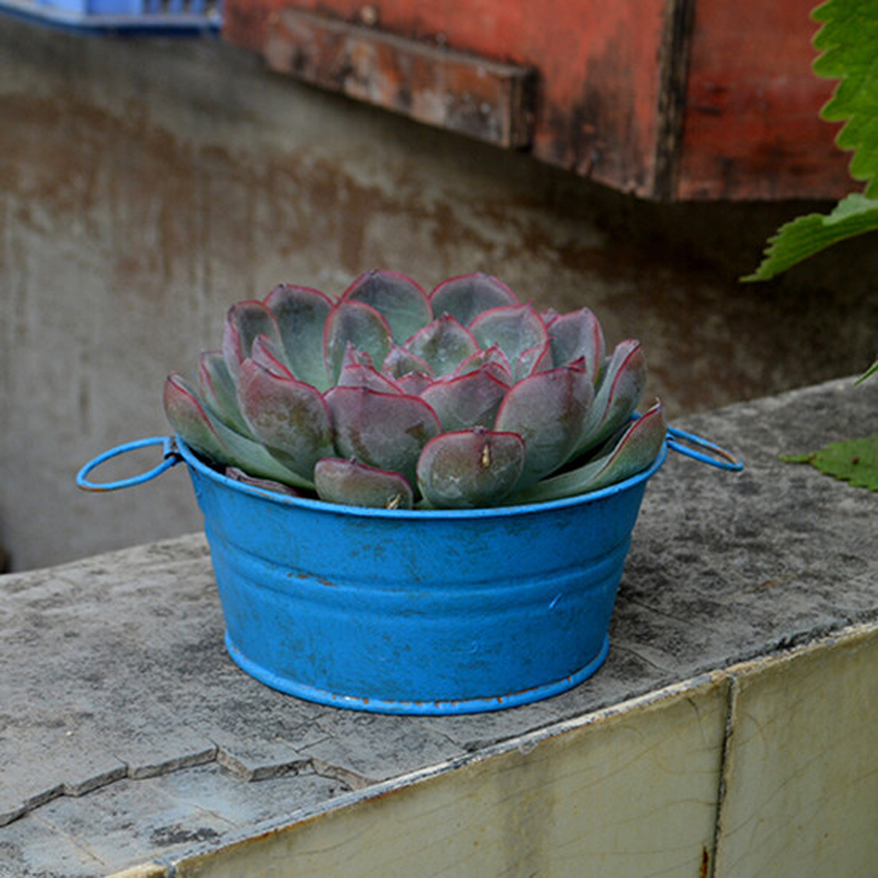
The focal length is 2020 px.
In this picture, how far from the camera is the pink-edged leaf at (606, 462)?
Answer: 58.8 cm
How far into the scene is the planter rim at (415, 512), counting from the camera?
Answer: 56.2 cm
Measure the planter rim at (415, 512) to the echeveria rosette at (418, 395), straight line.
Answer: 3.5 cm
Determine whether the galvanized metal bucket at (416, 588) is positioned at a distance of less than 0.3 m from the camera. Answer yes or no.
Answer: no
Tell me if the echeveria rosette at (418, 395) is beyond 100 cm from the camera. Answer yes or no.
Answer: no
